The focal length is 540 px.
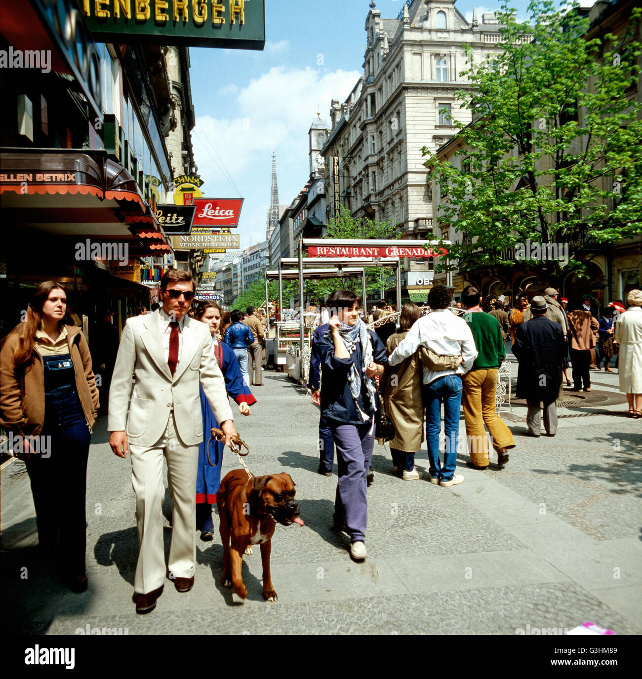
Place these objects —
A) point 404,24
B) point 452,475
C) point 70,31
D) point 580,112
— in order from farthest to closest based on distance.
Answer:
point 404,24
point 580,112
point 70,31
point 452,475

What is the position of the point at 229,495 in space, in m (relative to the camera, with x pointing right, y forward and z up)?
(-0.58, 3.42, -0.99)

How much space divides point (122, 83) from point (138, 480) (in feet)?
48.0

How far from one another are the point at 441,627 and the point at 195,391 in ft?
6.54

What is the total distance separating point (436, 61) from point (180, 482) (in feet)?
175

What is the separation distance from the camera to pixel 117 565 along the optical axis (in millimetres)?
3834

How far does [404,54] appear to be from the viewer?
47.4m

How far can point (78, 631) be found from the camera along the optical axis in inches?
118

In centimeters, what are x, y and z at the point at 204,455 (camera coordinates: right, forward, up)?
(-91, 422, -91)

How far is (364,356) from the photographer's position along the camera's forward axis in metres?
4.52

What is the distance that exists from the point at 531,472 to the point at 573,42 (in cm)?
873

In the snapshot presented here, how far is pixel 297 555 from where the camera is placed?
157 inches

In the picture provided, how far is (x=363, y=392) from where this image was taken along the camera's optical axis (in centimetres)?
443

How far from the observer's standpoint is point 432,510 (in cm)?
487

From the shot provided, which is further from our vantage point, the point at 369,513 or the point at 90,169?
the point at 90,169

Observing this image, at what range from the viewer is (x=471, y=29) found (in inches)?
1913

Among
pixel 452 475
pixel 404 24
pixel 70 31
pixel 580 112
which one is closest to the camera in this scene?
pixel 452 475

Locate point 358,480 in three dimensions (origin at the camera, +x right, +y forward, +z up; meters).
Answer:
(0.29, 4.08, -1.06)

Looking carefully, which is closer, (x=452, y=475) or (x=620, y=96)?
(x=452, y=475)

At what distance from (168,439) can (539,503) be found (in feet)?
11.3

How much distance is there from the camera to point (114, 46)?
1332 centimetres

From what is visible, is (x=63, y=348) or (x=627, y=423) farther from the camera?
(x=627, y=423)
